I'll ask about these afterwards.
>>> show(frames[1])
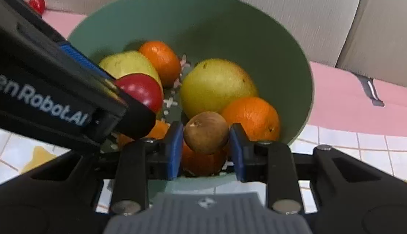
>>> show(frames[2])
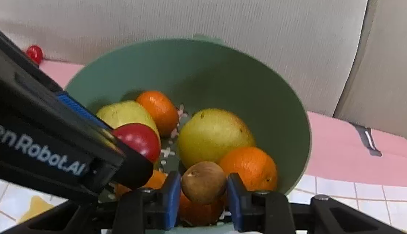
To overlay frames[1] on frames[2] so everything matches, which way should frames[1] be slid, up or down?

down

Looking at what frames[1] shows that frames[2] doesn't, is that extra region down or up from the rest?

down

